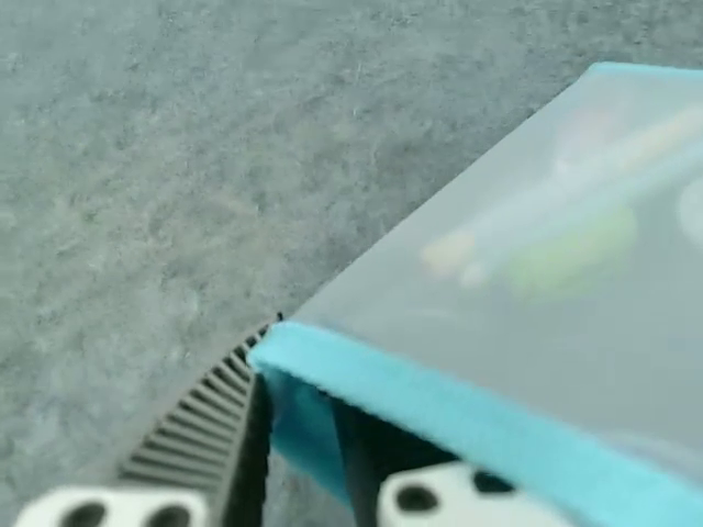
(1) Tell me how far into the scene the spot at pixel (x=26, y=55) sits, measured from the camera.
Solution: 23.1 centimeters
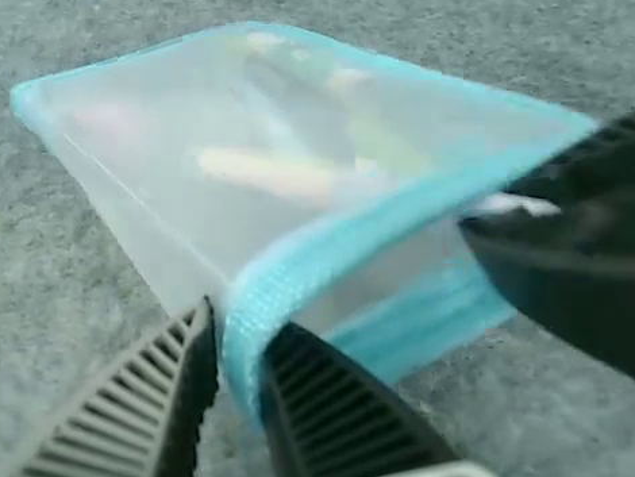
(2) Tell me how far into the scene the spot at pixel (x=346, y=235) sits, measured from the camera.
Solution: 12.2 centimeters
